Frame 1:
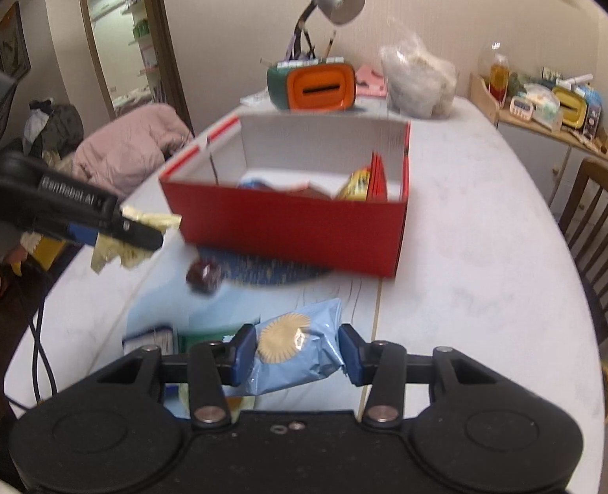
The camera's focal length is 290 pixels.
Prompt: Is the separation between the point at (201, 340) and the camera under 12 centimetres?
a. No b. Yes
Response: a. No

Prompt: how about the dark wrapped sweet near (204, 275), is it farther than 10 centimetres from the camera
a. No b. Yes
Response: b. Yes

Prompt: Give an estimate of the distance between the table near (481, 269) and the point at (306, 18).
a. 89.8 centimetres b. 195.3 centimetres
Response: a. 89.8 centimetres

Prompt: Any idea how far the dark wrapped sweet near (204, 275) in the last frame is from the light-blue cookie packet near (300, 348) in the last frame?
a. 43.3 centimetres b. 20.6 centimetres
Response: b. 20.6 centimetres

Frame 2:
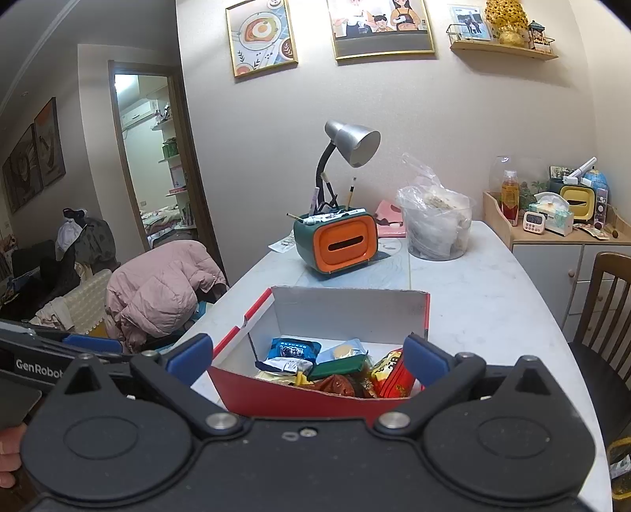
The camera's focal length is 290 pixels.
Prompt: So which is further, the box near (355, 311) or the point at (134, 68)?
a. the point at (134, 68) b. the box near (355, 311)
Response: a. the point at (134, 68)

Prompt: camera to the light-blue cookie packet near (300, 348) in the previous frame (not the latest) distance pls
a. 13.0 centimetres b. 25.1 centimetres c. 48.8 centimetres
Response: a. 13.0 centimetres

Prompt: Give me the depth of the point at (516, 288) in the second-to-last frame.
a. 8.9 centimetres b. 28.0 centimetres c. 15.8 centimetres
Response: b. 28.0 centimetres

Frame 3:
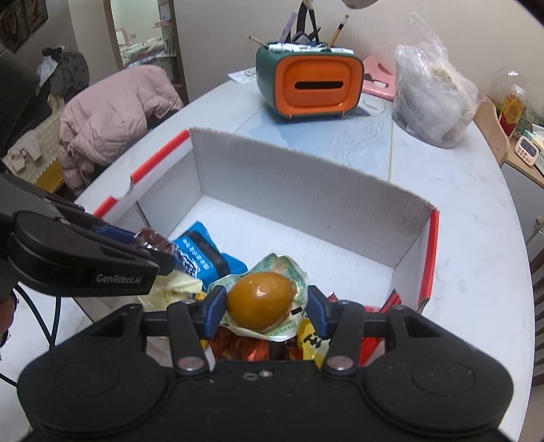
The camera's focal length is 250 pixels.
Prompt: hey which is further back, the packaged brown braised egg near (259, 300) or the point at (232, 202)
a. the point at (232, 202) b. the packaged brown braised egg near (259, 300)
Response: a. the point at (232, 202)

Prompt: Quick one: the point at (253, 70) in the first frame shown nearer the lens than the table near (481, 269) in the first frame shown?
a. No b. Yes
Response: a. No

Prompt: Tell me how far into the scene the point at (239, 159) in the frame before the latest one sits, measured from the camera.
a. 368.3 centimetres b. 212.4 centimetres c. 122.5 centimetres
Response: c. 122.5 centimetres

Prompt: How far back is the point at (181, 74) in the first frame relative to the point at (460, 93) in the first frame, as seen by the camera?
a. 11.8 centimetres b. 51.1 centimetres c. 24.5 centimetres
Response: c. 24.5 centimetres

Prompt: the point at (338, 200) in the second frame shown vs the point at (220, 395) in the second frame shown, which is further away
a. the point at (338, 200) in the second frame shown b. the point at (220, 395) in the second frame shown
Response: a. the point at (338, 200) in the second frame shown

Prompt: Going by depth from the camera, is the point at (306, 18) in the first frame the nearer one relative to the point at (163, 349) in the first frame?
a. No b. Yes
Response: a. No

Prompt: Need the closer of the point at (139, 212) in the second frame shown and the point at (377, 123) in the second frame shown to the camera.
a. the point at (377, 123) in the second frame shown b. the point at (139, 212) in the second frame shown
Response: a. the point at (377, 123) in the second frame shown

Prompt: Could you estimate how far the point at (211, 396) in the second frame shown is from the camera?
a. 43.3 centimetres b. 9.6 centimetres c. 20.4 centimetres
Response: a. 43.3 centimetres

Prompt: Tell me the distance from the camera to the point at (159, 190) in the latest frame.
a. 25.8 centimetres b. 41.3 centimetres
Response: a. 25.8 centimetres

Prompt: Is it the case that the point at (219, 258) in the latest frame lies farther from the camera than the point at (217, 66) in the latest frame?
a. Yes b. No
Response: b. No

